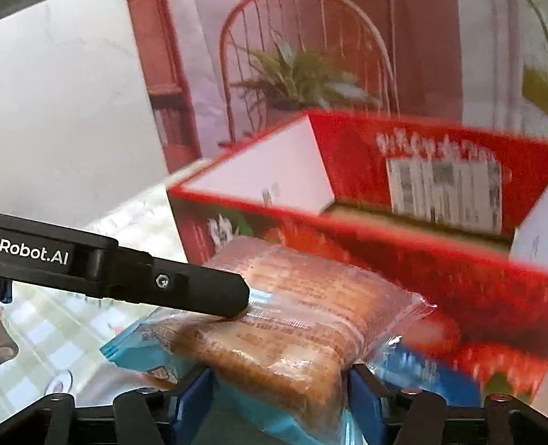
Compute the depth of point (x=405, y=213) in camera coordinates.
[1] 683 millimeters
[2] 461 millimeters
[3] 1010 millimeters
[4] 1495 millimeters
Answer: 2
From where this photo was taken, how far away is point (x=243, y=39)?
[1] 374 millimeters
[2] 178 millimeters
[3] 784 millimeters
Answer: 3
Ranking point (x=495, y=4) and point (x=381, y=324) by distance from the camera, which comes out farther?
[1] point (x=495, y=4)
[2] point (x=381, y=324)
Answer: 1
Checking: how far is point (x=283, y=158) from my camera right now?
[1] 259 millimeters
[2] 150 millimeters
[3] 449 millimeters
Answer: 3
How far does the camera sit from point (x=502, y=30)?
[1] 2198 millimeters
[2] 457 millimeters
[3] 1302 millimeters
[4] 772 millimeters
Answer: 2
